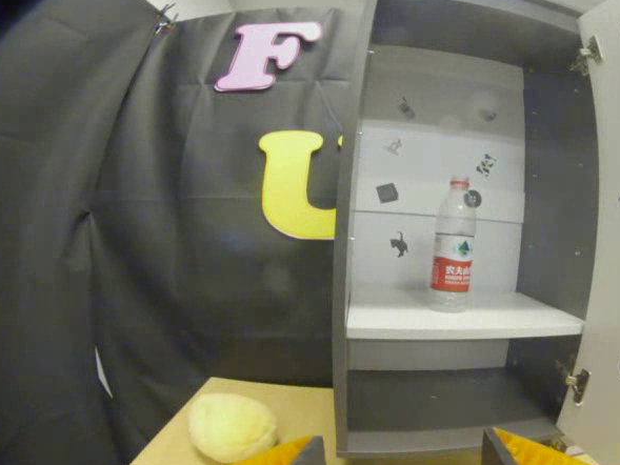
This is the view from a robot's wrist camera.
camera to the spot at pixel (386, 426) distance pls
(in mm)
Approx. 439 mm
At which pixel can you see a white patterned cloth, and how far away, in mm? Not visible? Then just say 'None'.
None
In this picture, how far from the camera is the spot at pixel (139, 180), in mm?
Approx. 878 mm
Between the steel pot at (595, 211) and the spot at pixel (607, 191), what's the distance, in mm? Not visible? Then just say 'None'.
None
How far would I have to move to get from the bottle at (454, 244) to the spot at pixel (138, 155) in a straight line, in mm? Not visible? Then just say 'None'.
Approx. 891 mm
